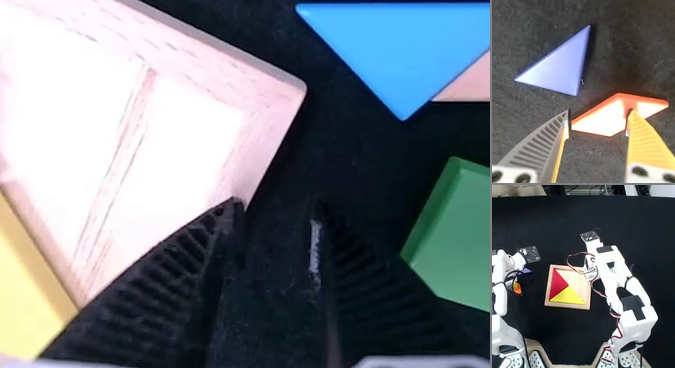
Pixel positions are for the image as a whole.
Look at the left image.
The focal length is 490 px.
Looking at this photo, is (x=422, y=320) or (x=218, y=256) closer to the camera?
(x=422, y=320)

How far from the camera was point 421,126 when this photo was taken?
0.384ft

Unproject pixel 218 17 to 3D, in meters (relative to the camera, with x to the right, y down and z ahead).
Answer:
(-0.006, -0.038, 0.110)

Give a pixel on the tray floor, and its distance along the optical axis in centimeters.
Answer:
(64, 114), 12.5 centimeters

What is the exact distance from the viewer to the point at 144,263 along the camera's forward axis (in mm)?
107

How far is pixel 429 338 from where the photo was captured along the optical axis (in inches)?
3.36

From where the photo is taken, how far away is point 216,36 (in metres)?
0.11

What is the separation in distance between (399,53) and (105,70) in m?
0.07

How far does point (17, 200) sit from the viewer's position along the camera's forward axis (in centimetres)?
13.7

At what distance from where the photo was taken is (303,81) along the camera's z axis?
115 millimetres

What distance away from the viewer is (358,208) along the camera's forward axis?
12.9cm

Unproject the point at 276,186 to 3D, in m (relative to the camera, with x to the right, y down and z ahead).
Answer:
(0.008, 0.001, 0.129)

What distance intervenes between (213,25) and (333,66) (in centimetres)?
2.9

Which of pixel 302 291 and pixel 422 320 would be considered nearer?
pixel 422 320

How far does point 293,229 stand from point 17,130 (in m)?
0.07

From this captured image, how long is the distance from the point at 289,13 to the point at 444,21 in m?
0.03

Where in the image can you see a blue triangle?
[413,43]

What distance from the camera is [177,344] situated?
0.287 feet

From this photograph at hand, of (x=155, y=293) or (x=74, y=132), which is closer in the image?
(x=155, y=293)
